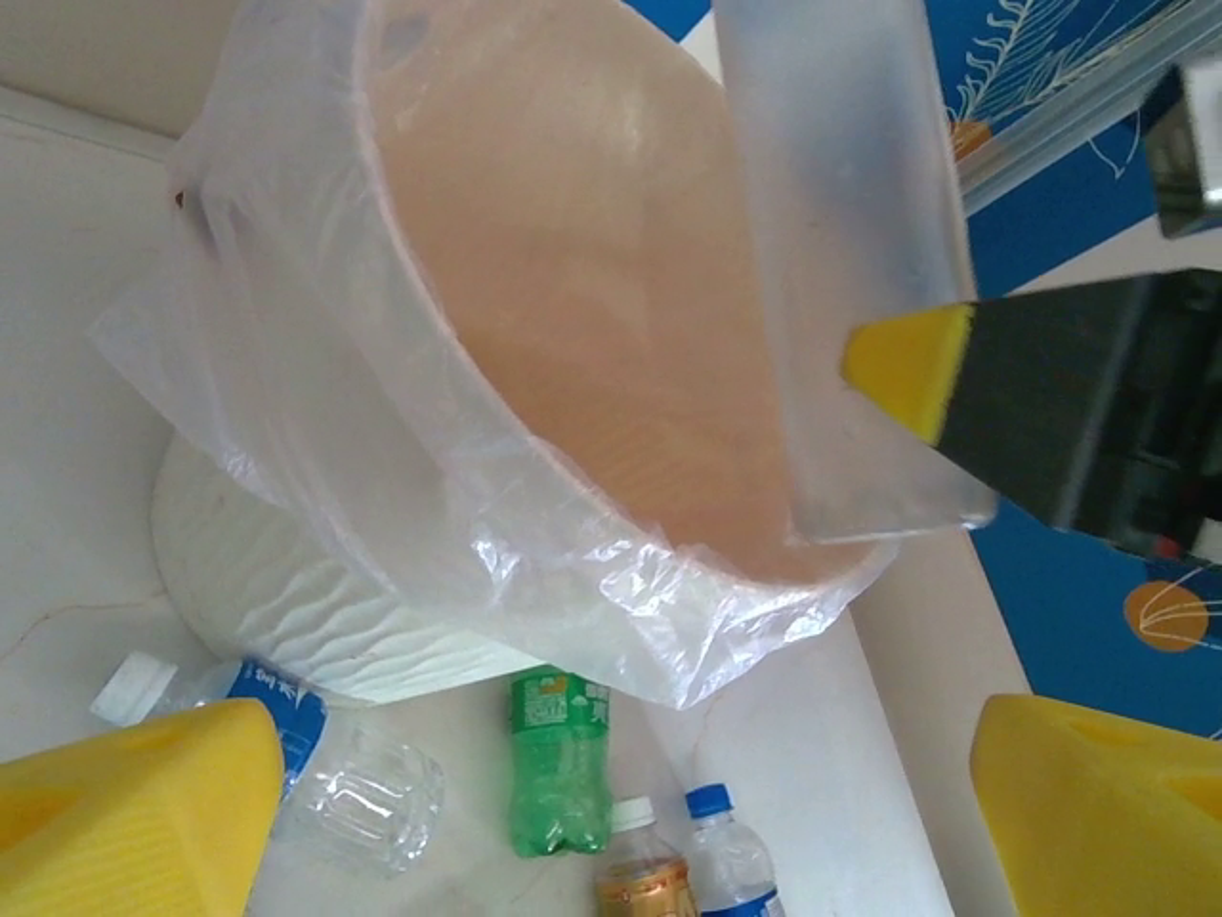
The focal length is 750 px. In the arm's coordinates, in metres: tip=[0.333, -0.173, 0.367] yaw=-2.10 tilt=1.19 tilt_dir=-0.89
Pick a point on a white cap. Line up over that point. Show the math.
White cap: pixel (138, 686)
Where the gripper would land: (76, 903)
Gap right in the picture: about -0.012 m (measured in the arm's xy plane; from this camera angle, the point appears right of the landing spot)
Gap up in the picture: about 0.076 m
Picture right, in the arm's axes = (cos(yaw), sin(yaw)) = (cos(-2.10), sin(-2.10)) = (-0.505, -0.863)
Picture up, in the arm's axes = (-sin(yaw), cos(yaw)) = (0.863, -0.505)
Move = gap right * picture right + gap up * picture up = -0.012 * (-0.505, -0.863) + 0.076 * (0.863, -0.505) = (0.072, -0.028) m
Goal = tip + move = (0.333, -0.173) + (0.072, -0.028) = (0.405, -0.201) m
Distance to move = sqrt(0.072^2 + (-0.028)^2) = 0.077 m
Already lined up (within 0.02 m)? 0.077 >= 0.02, so no
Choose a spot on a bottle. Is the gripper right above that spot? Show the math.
Bottle: pixel (558, 707)
Where the gripper would land: (76, 903)
Gap right in the picture: about 0.204 m
Gap up in the picture: about 0.107 m
Picture right, in the arm's axes = (cos(yaw), sin(yaw)) = (cos(-2.10), sin(-2.10)) = (-0.505, -0.863)
Picture up, in the arm's axes = (-sin(yaw), cos(yaw)) = (0.863, -0.505)
Move = gap right * picture right + gap up * picture up = 0.204 * (-0.505, -0.863) + 0.107 * (0.863, -0.505) = (-0.011, -0.230) m
Goal = tip + move = (0.333, -0.173) + (-0.011, -0.230) = (0.322, -0.403) m
Distance to move = sqrt((-0.011)^2 + (-0.230)^2) = 0.230 m
Lined up (within 0.02 m)? 0.230 >= 0.02, so no
